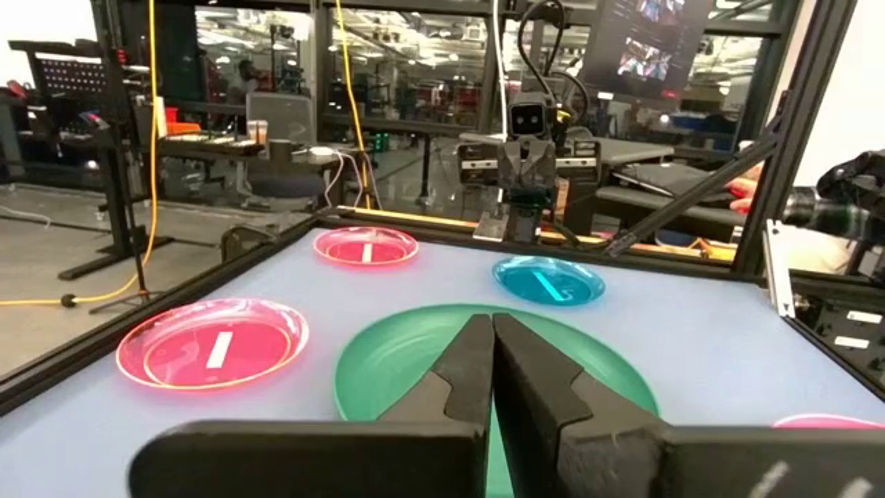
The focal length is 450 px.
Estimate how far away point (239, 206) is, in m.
3.403
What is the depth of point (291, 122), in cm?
281.3
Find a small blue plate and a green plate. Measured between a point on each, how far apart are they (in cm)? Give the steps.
Small blue plate: pixel (548, 281), depth ≈ 62.4 cm
Green plate: pixel (394, 350), depth ≈ 42.0 cm
Offset across the image ≈ 19.7 cm
Depth offset = 62.4 - 42.0 = 20.4 cm
Distance = √(offset across the image² + depth offset²) = √(19.7² + 20.4²) = 28.4 cm
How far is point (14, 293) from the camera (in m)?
2.058
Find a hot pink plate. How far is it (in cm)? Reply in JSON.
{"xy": [216, 343], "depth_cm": 41.4}
